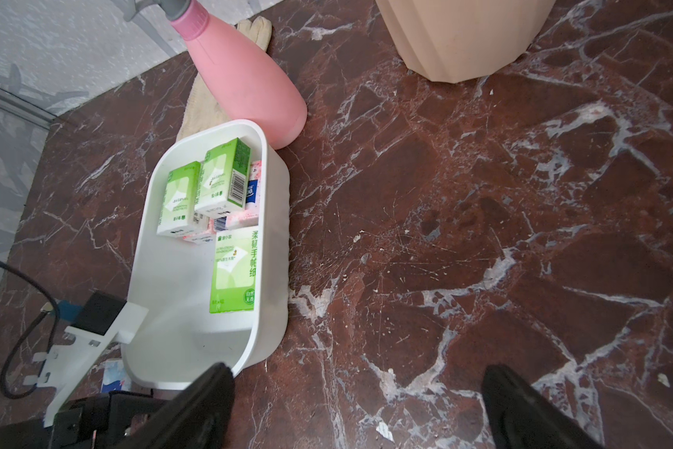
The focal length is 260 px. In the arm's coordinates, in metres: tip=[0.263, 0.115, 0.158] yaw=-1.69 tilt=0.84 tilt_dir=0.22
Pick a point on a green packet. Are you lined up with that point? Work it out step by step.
Green packet: pixel (234, 269)
Where the gripper would land, going straight down: (419, 339)
Gap right in the image ≈ -0.155 m
Gap up in the image ≈ 0.055 m
Image right, in the arm's axes = (cos(yaw), sin(yaw)) = (cos(-1.69), sin(-1.69)) = (-0.119, -0.993)
Image up, in the arm's axes = (-sin(yaw), cos(yaw)) = (0.993, -0.119)
Move = gap right × image right + gap up × image up = -0.155 × (-0.119, -0.993) + 0.055 × (0.993, -0.119) = (0.073, 0.147) m
New position = tip + move = (0.263, 0.115) + (0.073, 0.147) = (0.336, 0.262) m
Distance to move = √(0.073² + 0.147²) = 0.164 m
Lined up (within 0.02 m)? 0.164 ≥ 0.02, so no
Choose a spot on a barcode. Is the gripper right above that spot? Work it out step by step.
Barcode: pixel (237, 196)
Where the gripper would land, going straight down: (419, 339)
Gap right in the image ≈ -0.176 m
Gap up in the image ≈ 0.131 m
Image right, in the arm's axes = (cos(yaw), sin(yaw)) = (cos(-1.69), sin(-1.69)) = (-0.119, -0.993)
Image up, in the arm's axes = (-sin(yaw), cos(yaw)) = (0.993, -0.119)
Move = gap right × image right + gap up × image up = -0.176 × (-0.119, -0.993) + 0.131 × (0.993, -0.119) = (0.151, 0.159) m
New position = tip + move = (0.263, 0.115) + (0.151, 0.159) = (0.414, 0.274) m
Distance to move = √(0.151² + 0.159²) = 0.219 m
Lined up (within 0.02 m)? 0.219 ≥ 0.02, so no
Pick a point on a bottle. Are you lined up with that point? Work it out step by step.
Bottle: pixel (250, 85)
Where the gripper would land, going straight down: (419, 339)
Gap right in the image ≈ -0.146 m
Gap up in the image ≈ 0.229 m
Image right, in the arm's axes = (cos(yaw), sin(yaw)) = (cos(-1.69), sin(-1.69)) = (-0.119, -0.993)
Image up, in the arm's axes = (-sin(yaw), cos(yaw)) = (0.993, -0.119)
Move = gap right × image right + gap up × image up = -0.146 × (-0.119, -0.993) + 0.229 × (0.993, -0.119) = (0.245, 0.118) m
New position = tip + move = (0.263, 0.115) + (0.245, 0.118) = (0.508, 0.233) m
Distance to move = √(0.245² + 0.118²) = 0.272 m
Lined up (within 0.02 m)? 0.272 ≥ 0.02, so no
